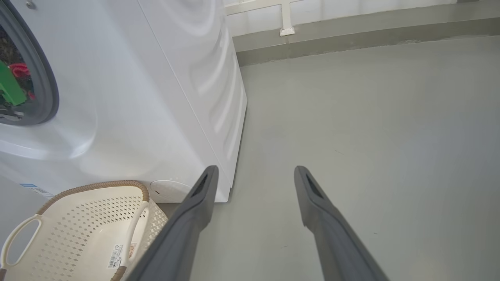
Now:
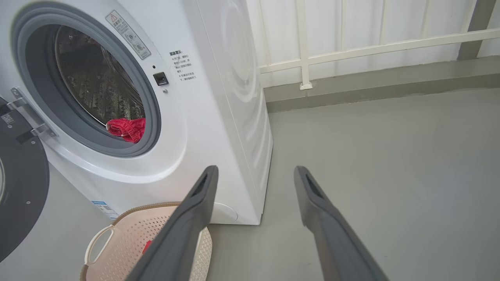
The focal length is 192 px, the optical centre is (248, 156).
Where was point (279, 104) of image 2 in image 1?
[254, 53]
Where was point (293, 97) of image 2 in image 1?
[271, 45]
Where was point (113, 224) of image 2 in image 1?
[39, 213]
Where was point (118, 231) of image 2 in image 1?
[48, 221]
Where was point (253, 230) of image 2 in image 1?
[221, 207]
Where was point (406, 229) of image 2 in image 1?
[399, 199]
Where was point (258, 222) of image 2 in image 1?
[225, 199]
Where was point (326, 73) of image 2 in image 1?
[310, 16]
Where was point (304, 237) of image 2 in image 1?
[281, 213]
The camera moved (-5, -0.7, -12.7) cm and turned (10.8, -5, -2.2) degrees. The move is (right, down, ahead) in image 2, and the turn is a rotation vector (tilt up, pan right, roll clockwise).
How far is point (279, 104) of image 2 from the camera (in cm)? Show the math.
Same point in image 1: (254, 53)
Lens distortion: small
Without the rotation = (254, 53) rotated by (-10.8, 5, 2.2) degrees = (273, 96)
Disparity in y = 96 − 104 = -8 px, too small to triangulate
Depth ≈ 117.5 cm
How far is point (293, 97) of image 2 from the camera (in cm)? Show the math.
Same point in image 1: (271, 45)
Lens distortion: small
Without the rotation = (271, 45) rotated by (-10.8, 5, 2.2) degrees = (289, 89)
Disparity in y = 89 − 97 = -8 px, too small to triangulate
Depth ≈ 114.6 cm
